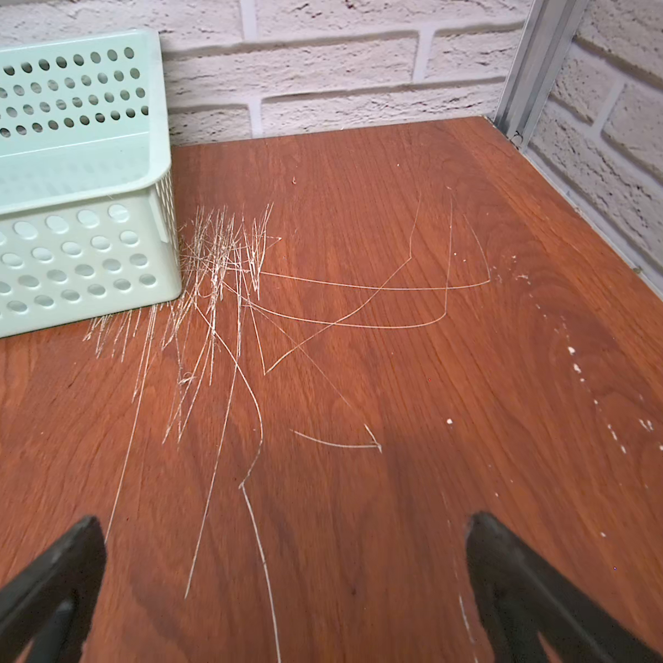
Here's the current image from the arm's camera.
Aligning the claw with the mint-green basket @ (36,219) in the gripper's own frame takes 13 cm left and 5 cm up.
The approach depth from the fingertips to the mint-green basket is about 12 cm.
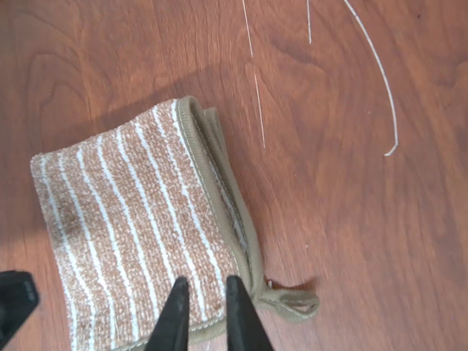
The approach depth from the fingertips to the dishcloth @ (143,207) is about 8 cm.
